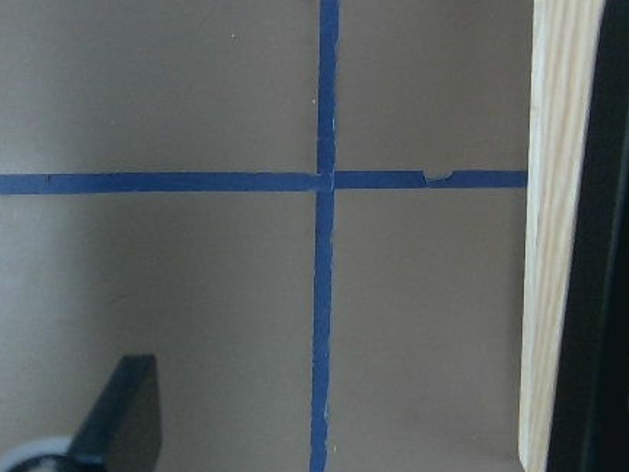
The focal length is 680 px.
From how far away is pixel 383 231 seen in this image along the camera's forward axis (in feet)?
1.20

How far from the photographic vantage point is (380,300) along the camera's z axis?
0.38 meters

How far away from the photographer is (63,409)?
36.0 centimetres

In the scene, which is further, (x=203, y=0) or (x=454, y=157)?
(x=454, y=157)

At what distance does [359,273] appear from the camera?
37.0cm

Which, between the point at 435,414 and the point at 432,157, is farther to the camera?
the point at 435,414

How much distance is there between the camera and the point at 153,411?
0.14 metres

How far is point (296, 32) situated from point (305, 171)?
7.0cm

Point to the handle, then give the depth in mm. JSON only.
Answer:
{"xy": [622, 224], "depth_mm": 104}

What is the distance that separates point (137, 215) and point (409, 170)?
0.14m

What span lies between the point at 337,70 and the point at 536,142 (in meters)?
0.11

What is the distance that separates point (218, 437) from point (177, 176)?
5.72 inches

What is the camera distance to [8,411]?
355 mm

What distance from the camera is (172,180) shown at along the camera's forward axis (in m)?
0.34

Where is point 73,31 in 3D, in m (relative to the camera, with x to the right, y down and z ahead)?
(-0.114, -0.097, 0.319)

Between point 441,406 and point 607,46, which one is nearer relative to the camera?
point 607,46

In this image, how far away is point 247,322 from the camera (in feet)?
1.20

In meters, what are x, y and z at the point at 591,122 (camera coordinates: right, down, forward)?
(0.044, -0.018, 0.108)
